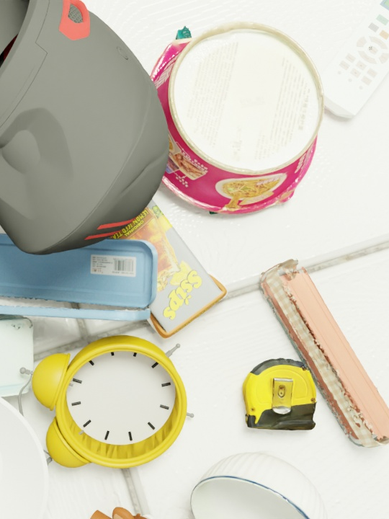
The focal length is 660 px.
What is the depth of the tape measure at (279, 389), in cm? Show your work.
Edges: (242, 394), (316, 394)
Real span across the line of sight ≈ 6.7 cm
Apparent span = 316 − 242 = 74 px
Distance from the camera = focal length × real span / apparent span = 660 × 6.7 / 74 = 59.8 cm
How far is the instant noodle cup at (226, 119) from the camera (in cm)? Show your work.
Edges: (237, 22), (237, 214)
Real span across the line of sight ≈ 17.4 cm
Apparent span = 214 − 22 = 192 px
Distance from the camera = focal length × real span / apparent span = 660 × 17.4 / 192 = 59.8 cm
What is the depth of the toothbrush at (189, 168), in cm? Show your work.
Edges: (177, 30), (202, 207)
Real span across the line of sight ≈ 17.5 cm
Apparent span = √((202 − 177)² + (207 − 30)²) = 179 px
Distance from the camera = focal length × real span / apparent span = 660 × 17.5 / 179 = 64.5 cm
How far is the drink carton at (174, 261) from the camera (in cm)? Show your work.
Edges: (121, 229), (195, 319)
Real span across the line of sight ≈ 10.8 cm
Apparent span = √((195 − 121)² + (319 − 229)²) = 117 px
Distance from the camera = focal length × real span / apparent span = 660 × 10.8 / 117 = 60.9 cm
